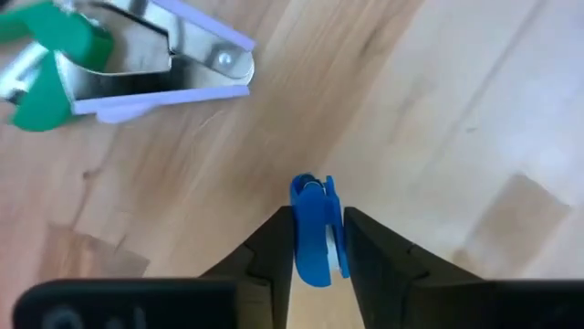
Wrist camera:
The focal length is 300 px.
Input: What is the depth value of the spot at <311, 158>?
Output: 5.0 inches
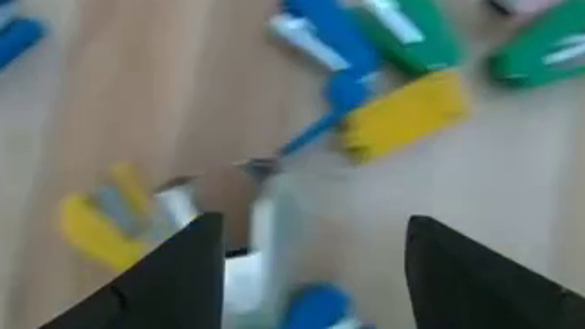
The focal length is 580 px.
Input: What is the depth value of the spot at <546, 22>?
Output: 7.5 inches
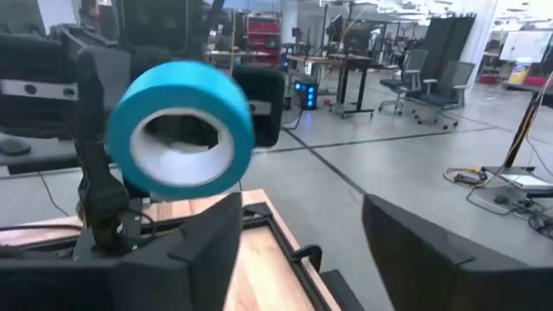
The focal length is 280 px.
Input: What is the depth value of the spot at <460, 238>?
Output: 2.7 inches
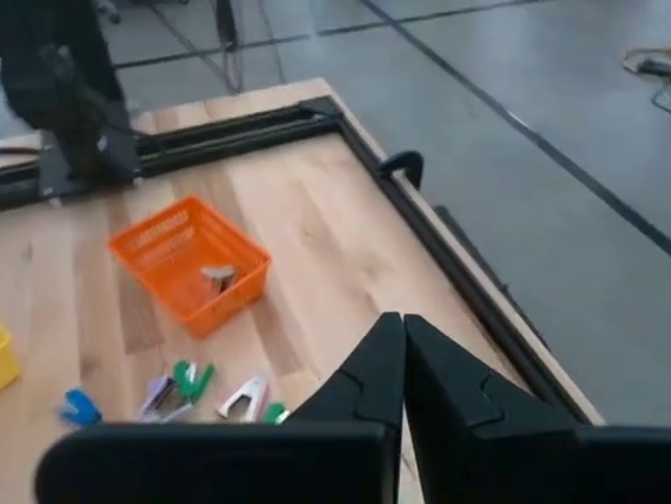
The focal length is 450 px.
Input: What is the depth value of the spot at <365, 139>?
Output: 27.8 inches
